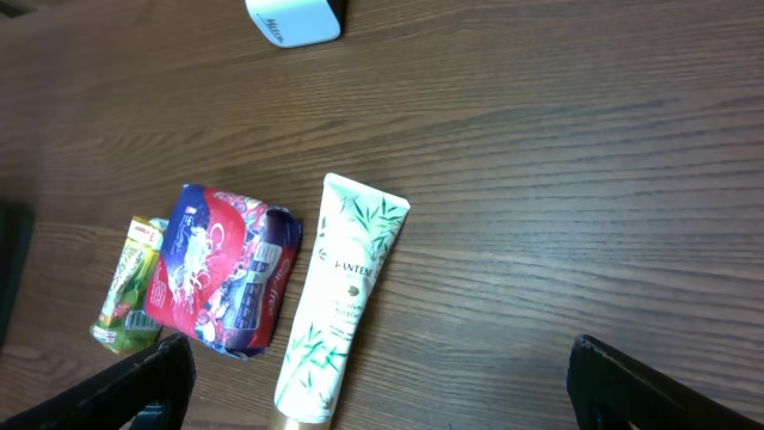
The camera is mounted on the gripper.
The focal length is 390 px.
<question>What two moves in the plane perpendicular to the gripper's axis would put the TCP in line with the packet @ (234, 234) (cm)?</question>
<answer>11.9 cm left; 7.6 cm down.</answer>
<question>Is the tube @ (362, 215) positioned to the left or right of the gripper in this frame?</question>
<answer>Left.</answer>
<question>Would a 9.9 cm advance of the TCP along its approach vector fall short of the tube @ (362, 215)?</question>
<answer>Yes.</answer>
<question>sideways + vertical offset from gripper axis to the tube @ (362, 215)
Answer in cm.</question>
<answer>1.4 cm left; 5.7 cm down.</answer>
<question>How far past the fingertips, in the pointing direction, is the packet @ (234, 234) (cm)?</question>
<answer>20.9 cm.</answer>
